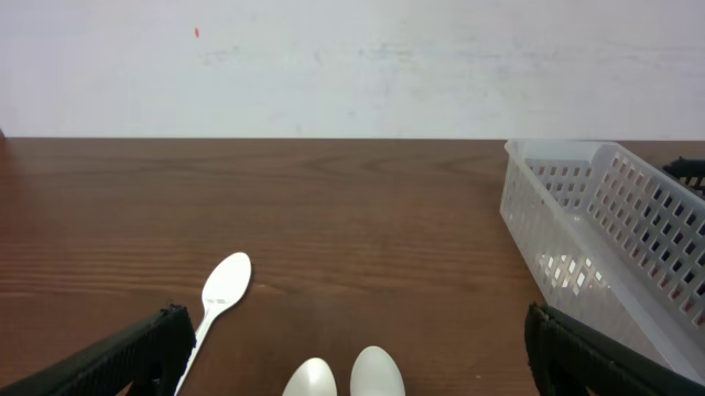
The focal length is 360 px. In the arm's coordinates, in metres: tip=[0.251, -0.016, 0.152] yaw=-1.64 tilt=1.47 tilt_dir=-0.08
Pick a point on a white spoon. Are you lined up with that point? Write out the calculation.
White spoon: at (228, 279)
Going straight down, the gripper lands: below the image
Offset right in the image ≈ -0.107 m
Offset up in the image ≈ 0.172 m
Image right, in the arm's axes = (cos(yaw), sin(yaw)) = (cos(-1.64), sin(-1.64)) = (-0.069, -0.998)
Image up, in the arm's axes = (-sin(yaw), cos(yaw)) = (0.998, -0.069)
Move = offset right × image right + offset up × image up = -0.107 × (-0.069, -0.998) + 0.172 × (0.998, -0.069) = (0.179, 0.095) m
Target = tip + move = (0.251, -0.016) + (0.179, 0.095) = (0.430, 0.079) m
Distance to move = √(0.179² + 0.095²) = 0.203 m
Lined up (within 0.02 m)? 0.203 ≥ 0.02, so no
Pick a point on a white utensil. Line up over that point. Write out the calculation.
White utensil: at (376, 378)
Going straight down, the gripper lands: below the image
Offset right in the image ≈ 0.021 m
Offset up in the image ≈ 0.084 m
Image right, in the arm's axes = (cos(yaw), sin(yaw)) = (cos(-1.64), sin(-1.64)) = (-0.069, -0.998)
Image up, in the arm's axes = (-sin(yaw), cos(yaw)) = (0.998, -0.069)
Move = offset right × image right + offset up × image up = 0.021 × (-0.069, -0.998) + 0.084 × (0.998, -0.069) = (0.082, -0.027) m
Target = tip + move = (0.251, -0.016) + (0.082, -0.027) = (0.333, -0.043) m
Distance to move = √(0.082² + (-0.027)²) = 0.086 m
Lined up before moving (within 0.02 m)? 0.086 ≥ 0.02, so no
